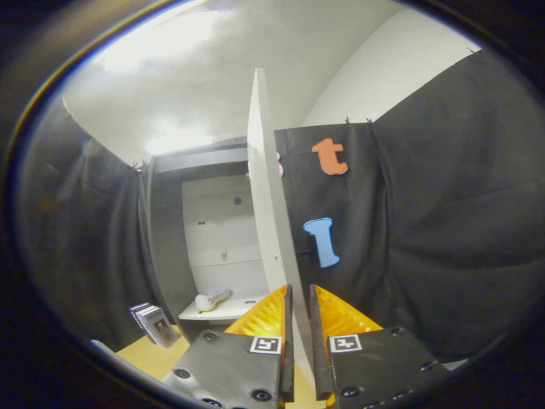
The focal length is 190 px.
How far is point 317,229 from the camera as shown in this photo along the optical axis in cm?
94.2

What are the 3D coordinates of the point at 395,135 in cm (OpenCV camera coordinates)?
(61.7, -42.7, 74.9)

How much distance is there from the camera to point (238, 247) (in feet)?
2.480

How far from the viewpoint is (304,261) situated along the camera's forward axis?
0.933m

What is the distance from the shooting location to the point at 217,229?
2.505ft

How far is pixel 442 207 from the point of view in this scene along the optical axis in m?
0.515

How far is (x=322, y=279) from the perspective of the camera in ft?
2.966

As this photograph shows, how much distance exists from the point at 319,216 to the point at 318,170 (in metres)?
0.298

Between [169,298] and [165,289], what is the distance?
0.033m

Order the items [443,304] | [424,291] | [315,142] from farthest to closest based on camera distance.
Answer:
[315,142] > [424,291] > [443,304]

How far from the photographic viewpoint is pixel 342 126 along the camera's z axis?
1.028 m

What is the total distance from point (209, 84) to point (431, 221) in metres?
2.050

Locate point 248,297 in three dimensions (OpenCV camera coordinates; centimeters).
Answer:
(-10.4, 40.6, 62.9)

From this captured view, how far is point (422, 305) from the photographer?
555 millimetres

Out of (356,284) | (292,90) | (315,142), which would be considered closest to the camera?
(356,284)

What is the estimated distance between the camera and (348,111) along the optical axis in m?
1.325

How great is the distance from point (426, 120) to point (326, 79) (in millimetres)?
1488

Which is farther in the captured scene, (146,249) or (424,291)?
(146,249)

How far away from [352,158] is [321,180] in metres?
0.246

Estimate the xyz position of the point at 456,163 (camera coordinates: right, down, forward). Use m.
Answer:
(0.673, -0.195, 0.418)

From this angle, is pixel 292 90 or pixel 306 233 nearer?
pixel 306 233

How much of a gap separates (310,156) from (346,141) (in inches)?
10.19

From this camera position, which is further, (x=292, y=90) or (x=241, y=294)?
(x=292, y=90)
